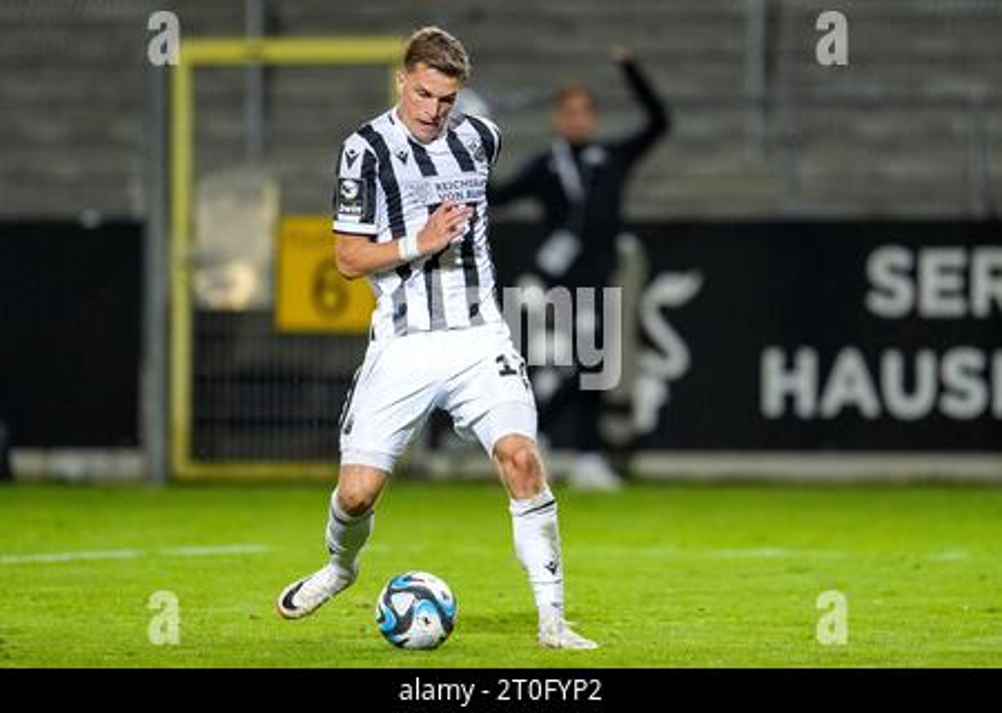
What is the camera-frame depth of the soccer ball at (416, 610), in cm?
1753.1
